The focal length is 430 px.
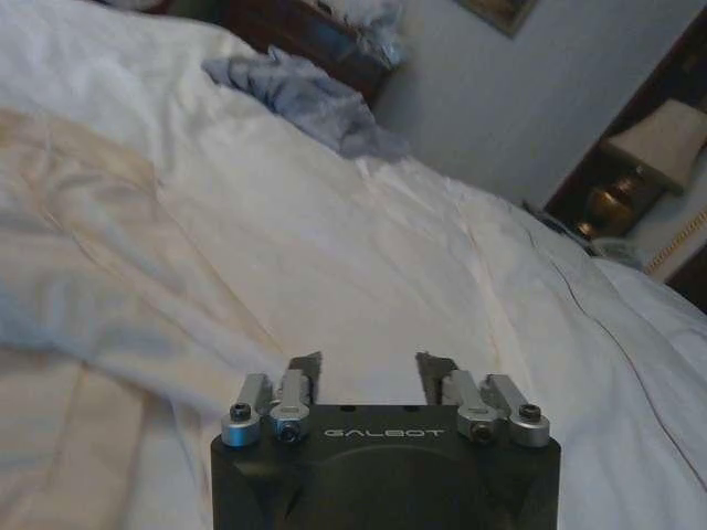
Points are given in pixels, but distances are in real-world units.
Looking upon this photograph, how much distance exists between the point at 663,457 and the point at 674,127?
203.7 centimetres

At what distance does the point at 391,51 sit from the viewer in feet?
9.014

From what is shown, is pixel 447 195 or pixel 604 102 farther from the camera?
pixel 604 102

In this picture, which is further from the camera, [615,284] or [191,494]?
[615,284]

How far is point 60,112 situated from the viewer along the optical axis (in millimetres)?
509

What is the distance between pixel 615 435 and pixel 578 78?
10.967 feet

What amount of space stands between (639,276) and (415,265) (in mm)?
1218

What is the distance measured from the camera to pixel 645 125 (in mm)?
2012

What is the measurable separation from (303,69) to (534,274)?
80.6 cm

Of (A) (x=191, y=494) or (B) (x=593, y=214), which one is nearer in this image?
(A) (x=191, y=494)

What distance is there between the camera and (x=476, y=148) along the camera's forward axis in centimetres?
337.6

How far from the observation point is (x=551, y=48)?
3033mm

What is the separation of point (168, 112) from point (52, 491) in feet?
1.907

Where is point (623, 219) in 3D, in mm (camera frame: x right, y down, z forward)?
(1369, -247, 2142)

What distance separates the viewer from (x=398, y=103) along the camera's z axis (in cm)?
334.0

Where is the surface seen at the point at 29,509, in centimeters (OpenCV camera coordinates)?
(-14.7, 11.1, 19.9)

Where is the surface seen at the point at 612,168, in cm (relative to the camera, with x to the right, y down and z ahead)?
(185.4, -70.5, 302.0)

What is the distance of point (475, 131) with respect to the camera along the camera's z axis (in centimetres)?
333.1

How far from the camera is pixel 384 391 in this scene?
0.386 metres

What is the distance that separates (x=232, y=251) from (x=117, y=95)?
0.342 m

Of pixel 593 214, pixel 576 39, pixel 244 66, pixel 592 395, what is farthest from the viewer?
pixel 576 39

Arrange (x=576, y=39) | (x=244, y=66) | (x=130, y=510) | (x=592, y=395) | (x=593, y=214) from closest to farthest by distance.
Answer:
(x=130, y=510) → (x=592, y=395) → (x=244, y=66) → (x=593, y=214) → (x=576, y=39)

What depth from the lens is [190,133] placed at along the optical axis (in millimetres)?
658
